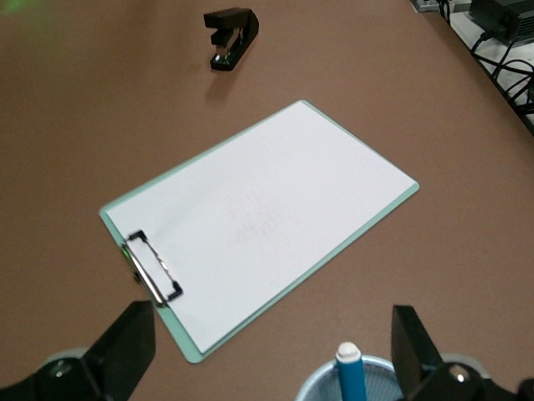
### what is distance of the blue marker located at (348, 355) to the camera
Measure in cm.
roughly 24.0 cm

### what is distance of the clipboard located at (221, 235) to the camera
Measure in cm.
roughly 43.8 cm

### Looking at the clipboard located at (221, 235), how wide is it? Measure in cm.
roughly 30.4 cm

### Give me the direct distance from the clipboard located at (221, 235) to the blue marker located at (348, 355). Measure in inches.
roughly 9.2 in

